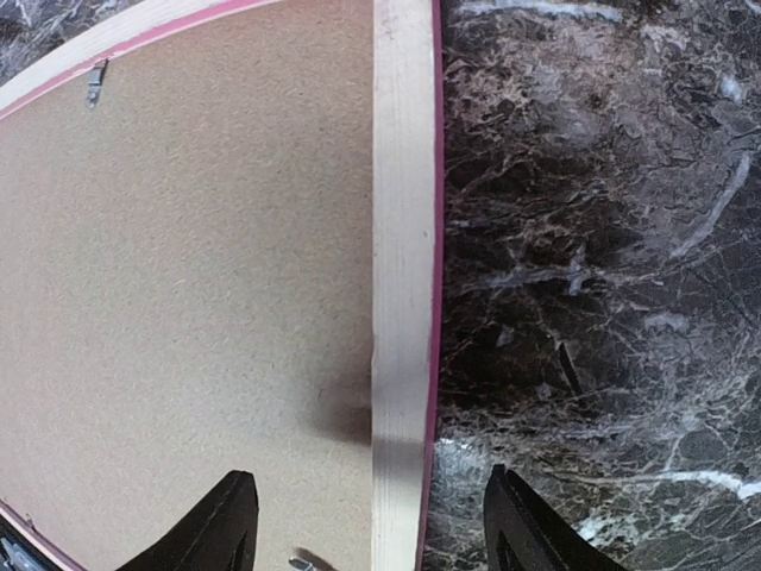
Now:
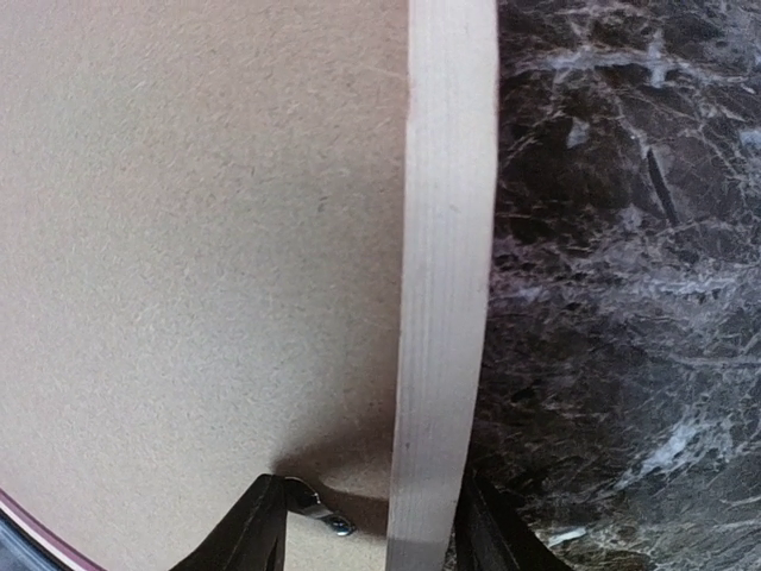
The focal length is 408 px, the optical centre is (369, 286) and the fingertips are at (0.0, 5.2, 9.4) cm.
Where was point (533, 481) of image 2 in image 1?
[477, 553]
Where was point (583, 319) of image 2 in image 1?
[506, 455]
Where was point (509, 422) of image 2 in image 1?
[457, 516]
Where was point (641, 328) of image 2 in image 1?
[551, 461]
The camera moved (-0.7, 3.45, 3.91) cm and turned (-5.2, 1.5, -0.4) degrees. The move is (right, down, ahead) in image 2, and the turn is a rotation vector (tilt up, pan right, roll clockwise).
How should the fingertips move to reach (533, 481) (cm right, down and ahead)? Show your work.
Match in image 1: (477, 553)
Lens distortion: large, but it has little effect on this depth
With the camera's turn undone = (477, 553) rotated by (5.2, -1.5, 0.4) degrees = (459, 502)
Disparity in x = 459 - 533 = -74 px
Pixels from centre = 459 - 369 = 90 px
Depth = (focal length * move right - pixels from centre * move ahead) / disparity = (408 * (-0.7) - 90 * 3.91) / (-74) = (-285.6 - 351.9) / (-74) = -637.5 / (-74) = 8.6 cm
Right of the camera ~ 4.0 cm
Down from the camera ~ 4.7 cm
From the fingertips = (right, down, depth) - fingertips = (4.0, 4.7, 8.6) - (0.0, 5.2, 9.4) = (4.0, -0.5, -0.8) cm
Between the fingers? maybe
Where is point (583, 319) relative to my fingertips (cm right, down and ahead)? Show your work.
Match in image 1: (506, 455)
Lens distortion: too large to triangulate
Estimated depth ~ 7.8 cm
Right of the camera ~ 4.5 cm
Down from the camera ~ 0.7 cm
From the fingertips = (right, down, depth) - fingertips = (4.5, 0.7, 7.8) - (0.0, 5.2, 9.4) = (4.5, -4.5, -1.6) cm
Between the fingers? no
